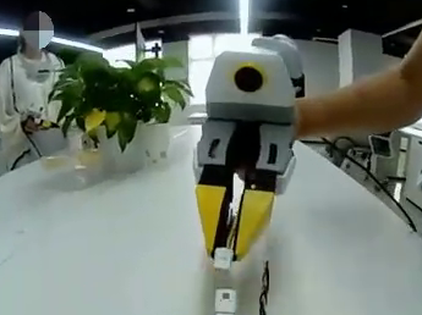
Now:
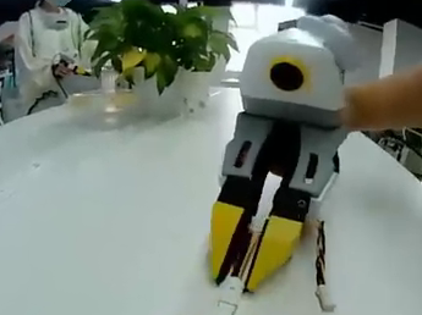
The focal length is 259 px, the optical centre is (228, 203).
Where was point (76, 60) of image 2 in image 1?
[42, 114]
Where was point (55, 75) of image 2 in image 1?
[25, 131]
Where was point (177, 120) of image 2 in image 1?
[143, 172]
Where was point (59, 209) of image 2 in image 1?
[48, 271]
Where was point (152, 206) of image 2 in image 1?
[125, 262]
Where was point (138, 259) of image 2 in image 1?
[118, 308]
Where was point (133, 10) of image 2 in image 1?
[90, 73]
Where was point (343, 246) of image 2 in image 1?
[290, 275]
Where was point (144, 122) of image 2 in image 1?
[113, 177]
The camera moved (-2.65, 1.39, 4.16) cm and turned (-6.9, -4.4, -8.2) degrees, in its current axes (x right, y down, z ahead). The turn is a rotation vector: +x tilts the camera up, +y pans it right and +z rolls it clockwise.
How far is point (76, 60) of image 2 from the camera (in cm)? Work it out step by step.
In image 1: (42, 114)
Lens distortion: too large to triangulate
Estimated depth ≈ 96.7 cm
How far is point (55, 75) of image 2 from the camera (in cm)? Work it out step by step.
In image 1: (25, 131)
Lens distortion: too large to triangulate
Estimated depth ≈ 93.3 cm
